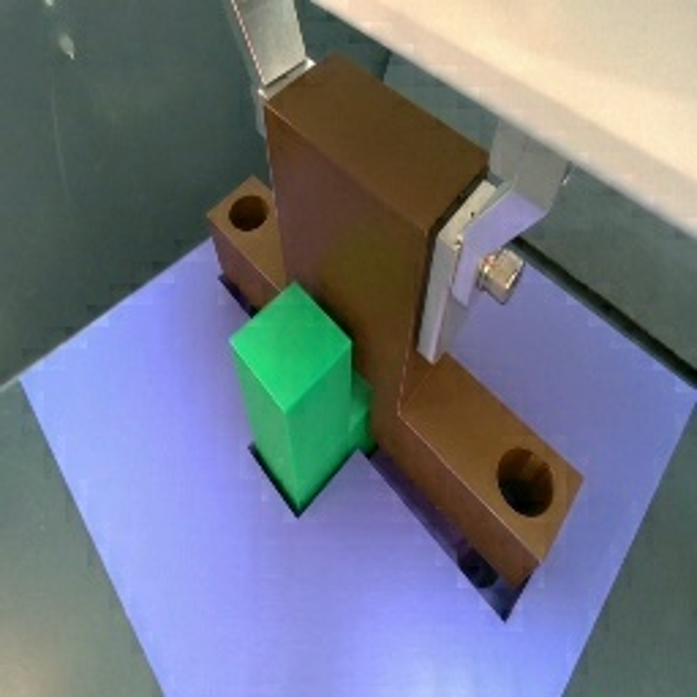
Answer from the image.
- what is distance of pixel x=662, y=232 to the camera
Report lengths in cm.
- 27.1 cm
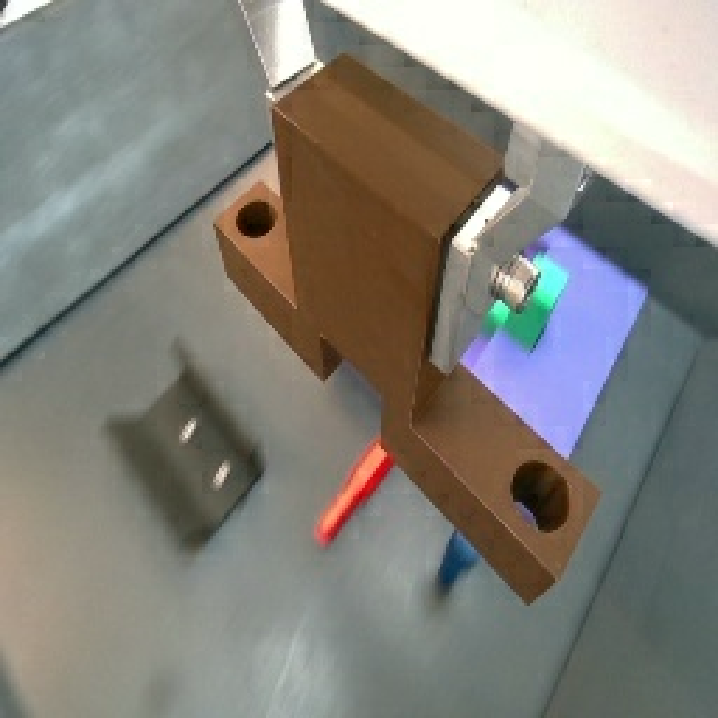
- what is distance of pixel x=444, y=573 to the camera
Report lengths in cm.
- 35.6 cm
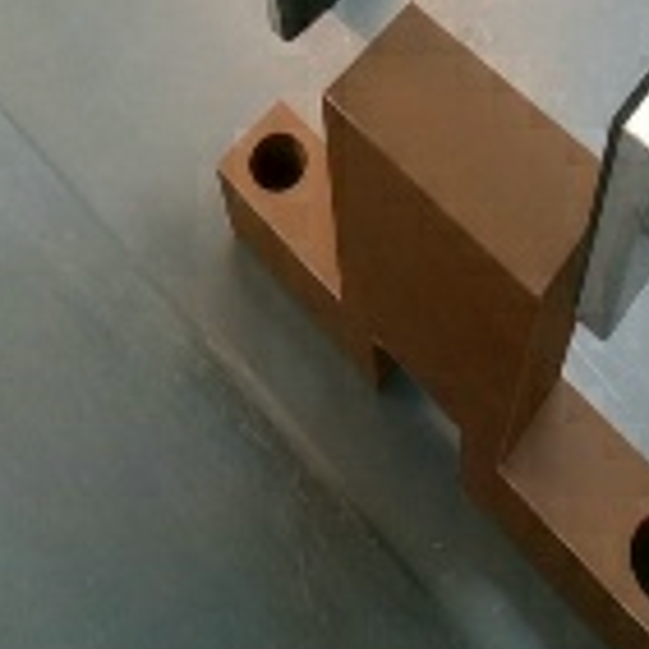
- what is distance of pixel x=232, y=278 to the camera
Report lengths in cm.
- 26.5 cm
